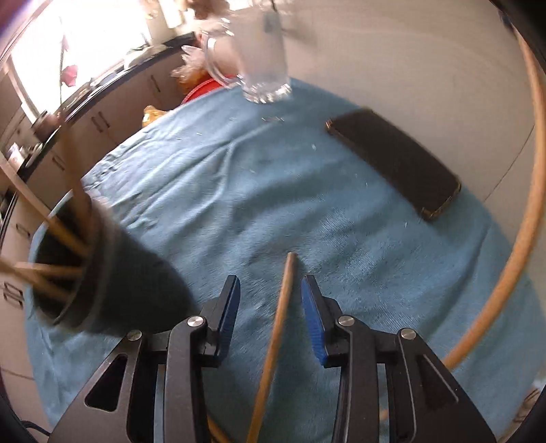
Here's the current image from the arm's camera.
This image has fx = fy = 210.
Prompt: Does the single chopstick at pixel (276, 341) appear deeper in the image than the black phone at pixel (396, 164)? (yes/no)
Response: No.

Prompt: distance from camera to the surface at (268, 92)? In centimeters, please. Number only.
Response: 28.5

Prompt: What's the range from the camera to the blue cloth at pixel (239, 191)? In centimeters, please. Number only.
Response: 19.8

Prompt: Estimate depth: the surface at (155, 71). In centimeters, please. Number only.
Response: 80.7

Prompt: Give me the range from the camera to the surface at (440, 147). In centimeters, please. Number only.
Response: 26.3

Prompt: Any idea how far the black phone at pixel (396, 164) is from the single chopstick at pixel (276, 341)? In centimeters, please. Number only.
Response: 19.7

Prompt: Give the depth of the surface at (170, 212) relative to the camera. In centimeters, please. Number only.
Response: 20.0

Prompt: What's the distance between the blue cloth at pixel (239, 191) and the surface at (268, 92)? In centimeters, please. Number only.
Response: 20.1

